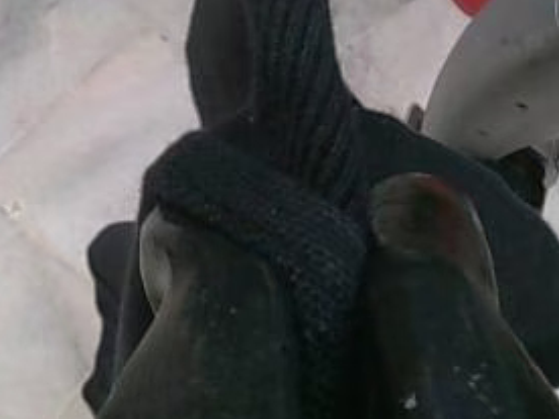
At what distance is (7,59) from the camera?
0.89 metres

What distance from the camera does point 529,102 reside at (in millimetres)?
397

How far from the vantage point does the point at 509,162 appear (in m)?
0.48

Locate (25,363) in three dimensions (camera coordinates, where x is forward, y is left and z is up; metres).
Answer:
(0.789, 0.253, -0.153)

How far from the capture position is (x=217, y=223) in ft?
0.25

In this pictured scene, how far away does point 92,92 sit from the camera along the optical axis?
881 millimetres

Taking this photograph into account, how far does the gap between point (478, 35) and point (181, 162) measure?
35.6cm

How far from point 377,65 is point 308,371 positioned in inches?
35.02

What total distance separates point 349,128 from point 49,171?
805mm

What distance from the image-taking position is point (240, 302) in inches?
2.66

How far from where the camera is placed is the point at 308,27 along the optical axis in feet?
0.30

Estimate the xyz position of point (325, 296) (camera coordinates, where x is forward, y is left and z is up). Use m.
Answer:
(0.072, -0.004, -0.008)

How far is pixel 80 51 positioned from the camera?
895mm

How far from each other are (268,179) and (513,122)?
0.37 m

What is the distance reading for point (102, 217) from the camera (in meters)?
0.84

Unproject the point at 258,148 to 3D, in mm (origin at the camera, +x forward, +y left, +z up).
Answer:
(83, 2, 6)
